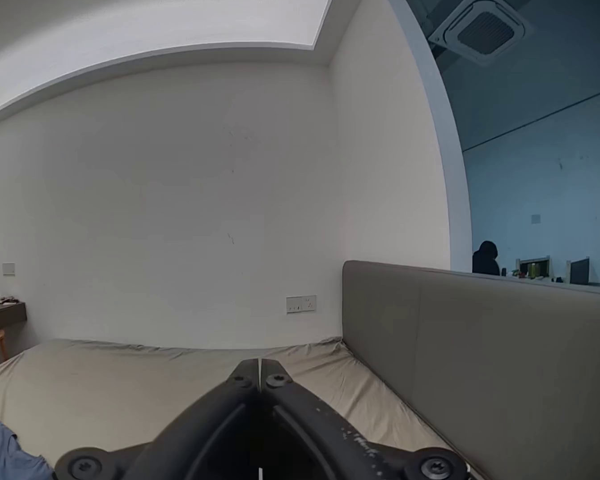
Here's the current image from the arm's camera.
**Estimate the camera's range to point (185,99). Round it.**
136 centimeters

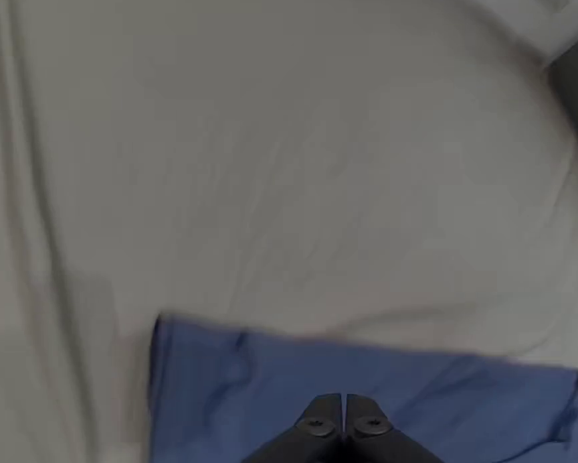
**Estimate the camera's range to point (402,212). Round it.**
41 centimeters

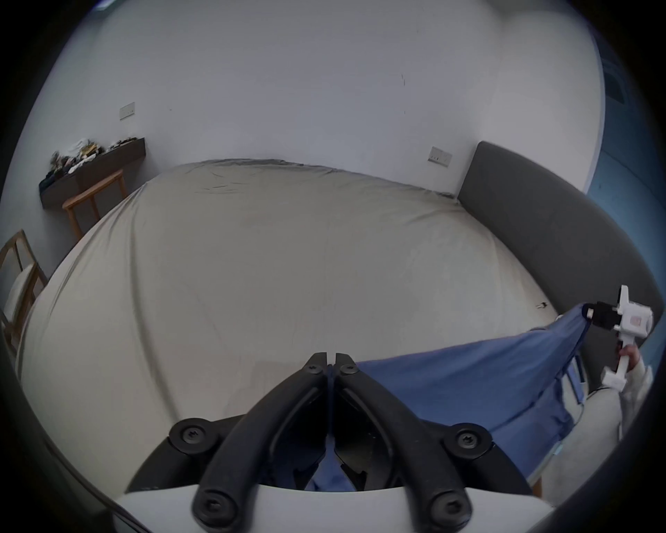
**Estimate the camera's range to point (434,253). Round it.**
58 centimeters

